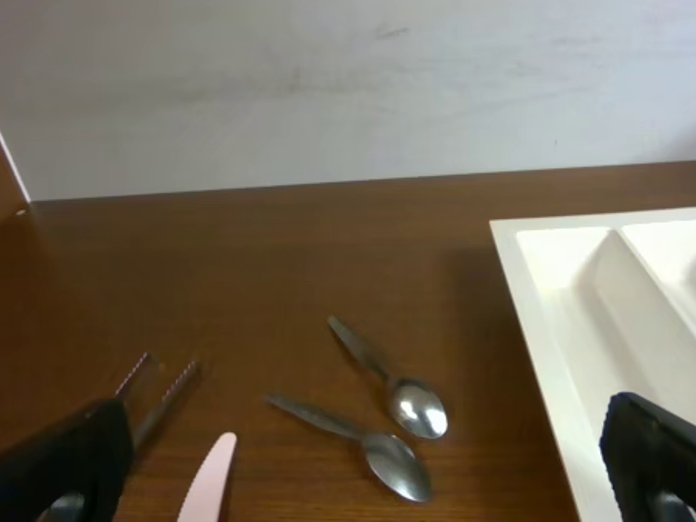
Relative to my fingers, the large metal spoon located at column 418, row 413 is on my right.
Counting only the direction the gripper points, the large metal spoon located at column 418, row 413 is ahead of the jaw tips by 15.0 centimetres.
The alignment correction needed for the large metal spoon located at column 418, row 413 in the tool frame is 2.9 centimetres right and 14.5 centimetres down.
